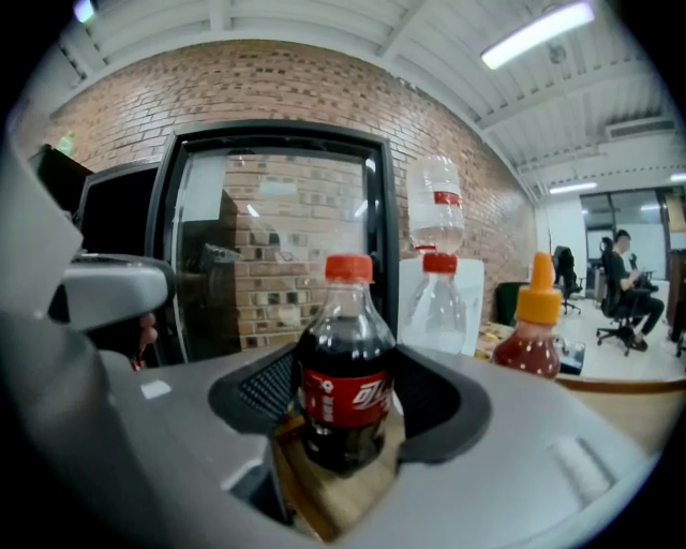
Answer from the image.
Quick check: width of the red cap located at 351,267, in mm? 15 mm
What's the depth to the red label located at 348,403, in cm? 7 cm
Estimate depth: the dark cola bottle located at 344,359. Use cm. 7 cm
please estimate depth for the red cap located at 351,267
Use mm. 88 mm
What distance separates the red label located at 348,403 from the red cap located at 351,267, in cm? 7 cm
